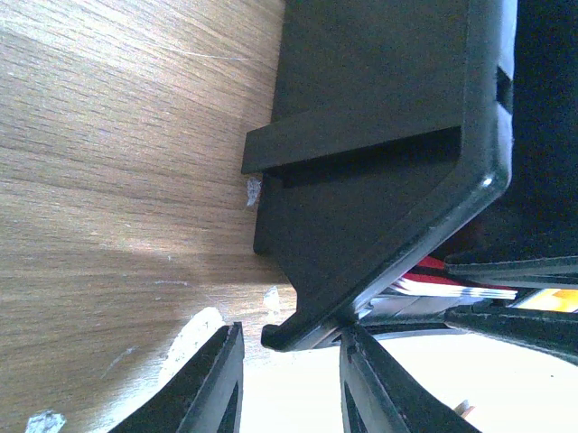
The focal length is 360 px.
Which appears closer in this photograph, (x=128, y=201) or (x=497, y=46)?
(x=497, y=46)

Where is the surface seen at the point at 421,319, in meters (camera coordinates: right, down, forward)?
(0.047, 0.035, 0.123)

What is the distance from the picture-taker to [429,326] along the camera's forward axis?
0.425 ft

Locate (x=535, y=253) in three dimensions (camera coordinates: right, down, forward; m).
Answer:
(0.066, 0.009, 0.093)

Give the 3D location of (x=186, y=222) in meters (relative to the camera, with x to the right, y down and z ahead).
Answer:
(-0.030, 0.001, 0.105)

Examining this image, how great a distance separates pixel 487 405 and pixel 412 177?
0.263m

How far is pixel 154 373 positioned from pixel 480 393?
9.57 inches

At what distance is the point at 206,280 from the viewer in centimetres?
10.9

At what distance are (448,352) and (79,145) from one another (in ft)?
0.726

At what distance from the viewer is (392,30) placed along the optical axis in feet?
0.277

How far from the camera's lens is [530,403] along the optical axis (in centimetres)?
32.3

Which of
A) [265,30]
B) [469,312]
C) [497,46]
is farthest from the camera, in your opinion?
[265,30]

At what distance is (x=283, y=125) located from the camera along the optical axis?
105 millimetres

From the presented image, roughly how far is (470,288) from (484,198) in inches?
2.46

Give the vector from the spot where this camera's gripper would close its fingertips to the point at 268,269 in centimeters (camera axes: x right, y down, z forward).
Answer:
(-0.7, -1.7, 3.0)

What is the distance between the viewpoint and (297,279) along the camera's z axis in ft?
0.308

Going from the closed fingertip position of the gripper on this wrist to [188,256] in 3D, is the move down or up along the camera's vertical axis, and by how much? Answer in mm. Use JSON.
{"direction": "up", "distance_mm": 23}

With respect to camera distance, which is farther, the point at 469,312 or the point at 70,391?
the point at 469,312

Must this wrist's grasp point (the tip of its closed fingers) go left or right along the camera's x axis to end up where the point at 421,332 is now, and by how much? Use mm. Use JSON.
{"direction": "right", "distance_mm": 47}

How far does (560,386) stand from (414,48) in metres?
0.481

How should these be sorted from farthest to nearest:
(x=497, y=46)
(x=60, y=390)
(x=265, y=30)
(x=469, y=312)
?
(x=265, y=30) → (x=469, y=312) → (x=60, y=390) → (x=497, y=46)

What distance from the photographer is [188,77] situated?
0.351 ft

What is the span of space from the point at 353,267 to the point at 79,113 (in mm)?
76

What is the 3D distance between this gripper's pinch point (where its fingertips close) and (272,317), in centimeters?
3.1

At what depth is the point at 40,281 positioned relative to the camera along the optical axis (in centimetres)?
8.1

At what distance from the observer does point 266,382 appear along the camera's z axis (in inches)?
4.86

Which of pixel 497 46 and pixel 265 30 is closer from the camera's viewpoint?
pixel 497 46
